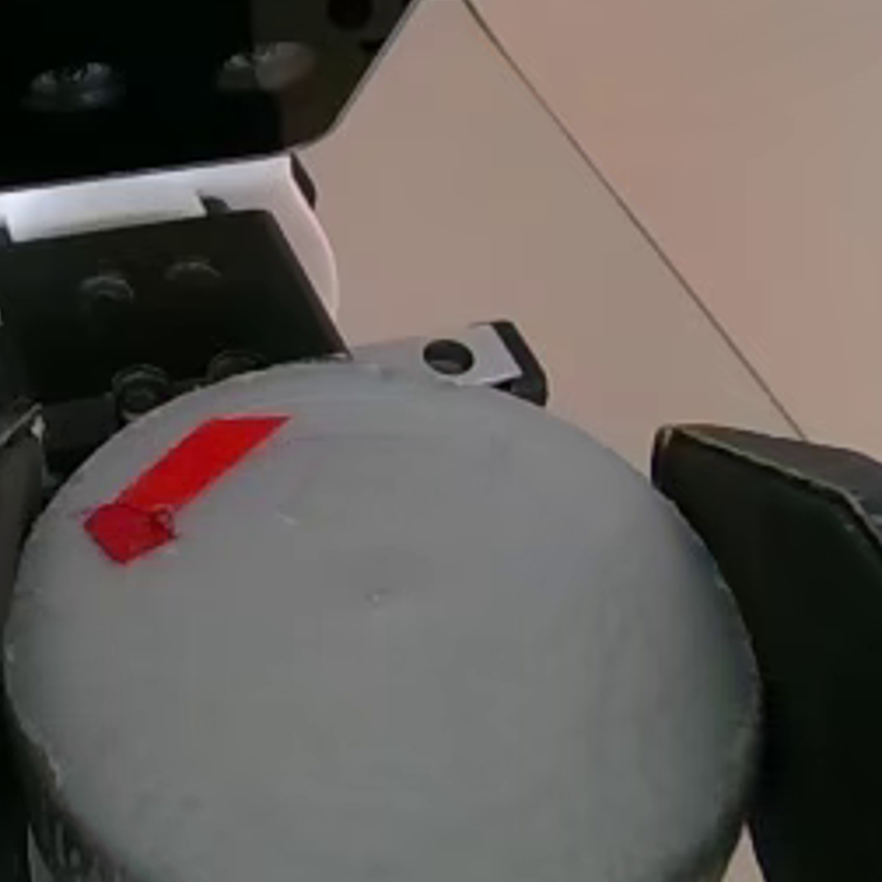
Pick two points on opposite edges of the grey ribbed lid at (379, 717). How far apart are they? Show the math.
Real span ~ 4.4 cm
Edge pixels: (8, 629), (747, 804)
Span in pixels = sqrt((747 - 8)**2 + (804 - 629)**2) = 759 px
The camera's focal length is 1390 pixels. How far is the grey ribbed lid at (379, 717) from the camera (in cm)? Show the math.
Depth = focal length * real span / span in pixels = 1390 * 4.4 / 759 = 8.1 cm
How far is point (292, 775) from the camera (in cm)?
7.6
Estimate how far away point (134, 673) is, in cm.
8.2
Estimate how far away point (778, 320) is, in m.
0.48
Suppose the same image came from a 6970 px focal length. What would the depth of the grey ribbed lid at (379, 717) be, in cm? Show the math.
Depth = focal length * real span / span in pixels = 6970 * 4.4 / 759 = 40.4 cm
